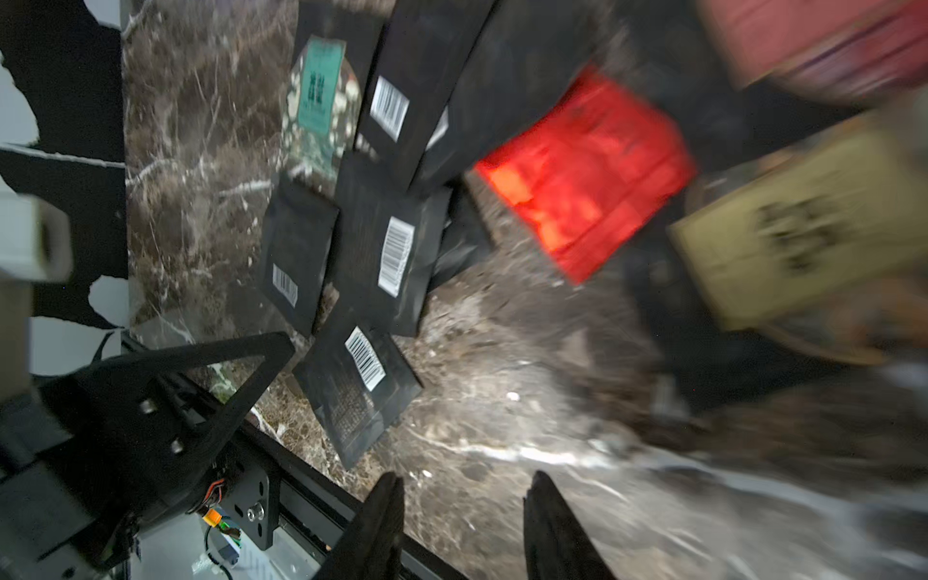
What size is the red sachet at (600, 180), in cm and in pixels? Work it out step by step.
True size ≈ 5.1 cm
Edge pixels: (545, 116), (641, 226)
Apparent size = √((641 - 545)² + (226 - 116)²) = 146 px
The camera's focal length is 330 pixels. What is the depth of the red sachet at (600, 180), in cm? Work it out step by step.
Depth = focal length × true size / apparent size = 330 × 5.1 / 146 = 11.5 cm
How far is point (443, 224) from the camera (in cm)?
15.6
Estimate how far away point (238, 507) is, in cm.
27.8
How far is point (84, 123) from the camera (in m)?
0.403
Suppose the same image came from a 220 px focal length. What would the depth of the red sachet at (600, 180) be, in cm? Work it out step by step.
Depth = focal length × true size / apparent size = 220 × 5.1 / 146 = 7.7 cm
